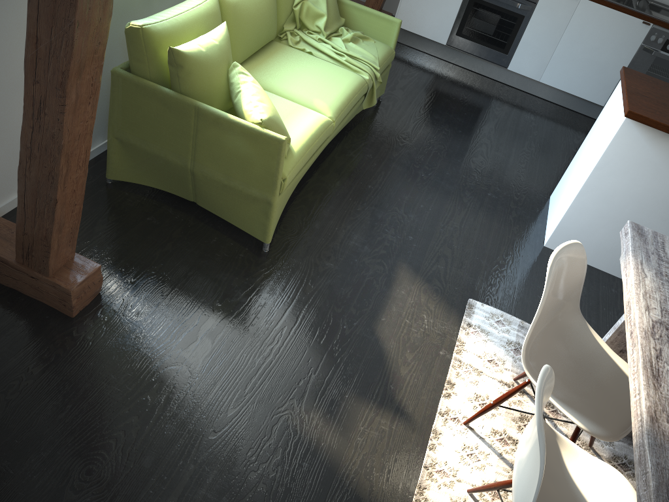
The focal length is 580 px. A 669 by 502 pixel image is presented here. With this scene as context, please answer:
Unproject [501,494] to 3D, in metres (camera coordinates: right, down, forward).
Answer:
(0.61, 0.89, 2.11)

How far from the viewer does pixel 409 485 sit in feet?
6.74

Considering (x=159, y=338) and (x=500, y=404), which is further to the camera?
(x=500, y=404)

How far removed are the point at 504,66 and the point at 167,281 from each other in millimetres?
3890

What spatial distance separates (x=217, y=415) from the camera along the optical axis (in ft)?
6.81

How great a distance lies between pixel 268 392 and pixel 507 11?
4093 millimetres

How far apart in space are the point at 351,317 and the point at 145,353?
2.94 ft

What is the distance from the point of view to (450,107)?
459cm

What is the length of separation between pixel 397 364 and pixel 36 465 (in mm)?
1376

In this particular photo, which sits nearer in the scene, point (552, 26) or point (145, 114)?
point (145, 114)

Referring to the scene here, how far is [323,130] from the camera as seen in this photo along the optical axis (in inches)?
117

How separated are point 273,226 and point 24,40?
1.25 metres

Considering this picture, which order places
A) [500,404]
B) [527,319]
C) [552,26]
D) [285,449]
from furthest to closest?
[552,26] > [527,319] > [500,404] > [285,449]

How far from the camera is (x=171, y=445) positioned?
1.95 meters

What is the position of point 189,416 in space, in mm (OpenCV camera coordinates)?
(-513, 583, 2047)

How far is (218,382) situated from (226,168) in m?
0.97

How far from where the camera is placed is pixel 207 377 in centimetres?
218

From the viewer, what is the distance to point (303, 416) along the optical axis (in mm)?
2159

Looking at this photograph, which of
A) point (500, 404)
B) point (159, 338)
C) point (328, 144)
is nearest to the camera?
point (159, 338)

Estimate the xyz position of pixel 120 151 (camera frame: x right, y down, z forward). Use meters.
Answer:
(-1.02, -0.47, 2.77)

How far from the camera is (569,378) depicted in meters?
2.08

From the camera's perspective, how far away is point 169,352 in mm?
2225
